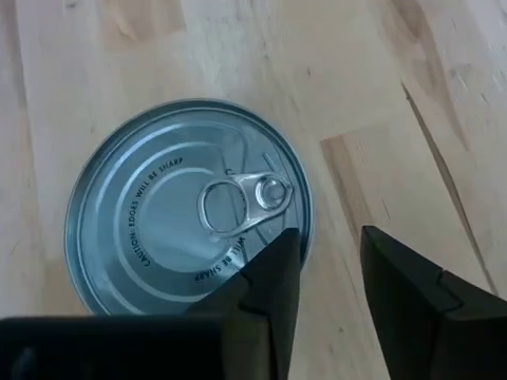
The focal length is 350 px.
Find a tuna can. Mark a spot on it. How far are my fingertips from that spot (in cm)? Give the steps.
Where the fingertips would meet: pixel (337, 245), depth ≈ 10.9 cm
Tuna can: pixel (190, 193), depth ≈ 12.5 cm
Forward = object depth - fingertip depth = 12.5 - 10.9 = 1.6 cm
Right of the fingertips ≈ -5.2 cm
Down from the fingertips ≈ -1.6 cm
Straight-line distance = √(forward² + right² + down²) = √(1.6² + (-5.2)² + (-1.6)²) = 5.7 cm
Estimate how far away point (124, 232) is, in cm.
11.9
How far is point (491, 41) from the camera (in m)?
0.154
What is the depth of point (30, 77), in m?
0.173
